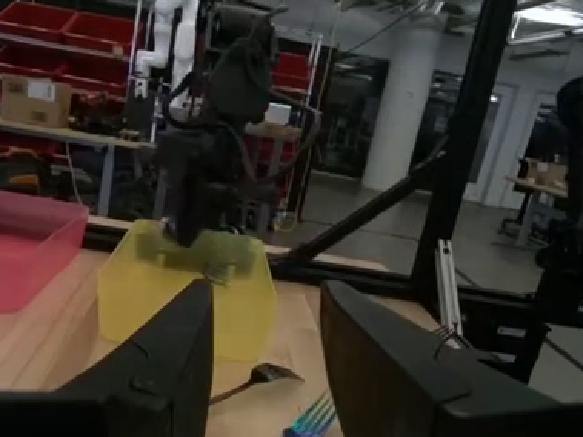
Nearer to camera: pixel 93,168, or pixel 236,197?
pixel 236,197

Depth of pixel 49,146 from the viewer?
3.05 m

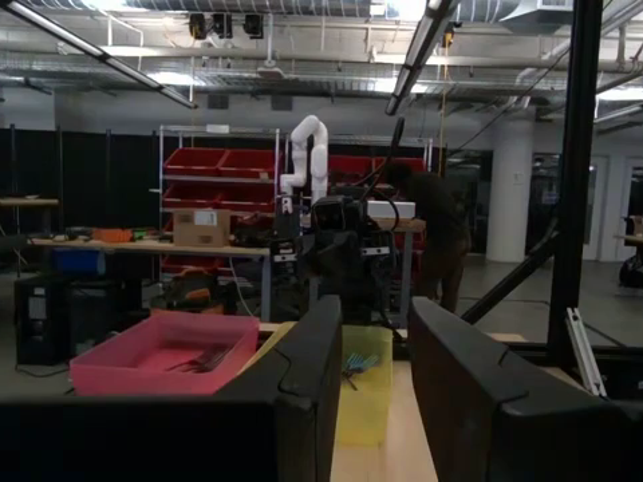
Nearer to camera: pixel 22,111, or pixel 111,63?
pixel 111,63

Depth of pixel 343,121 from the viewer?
5.04 m

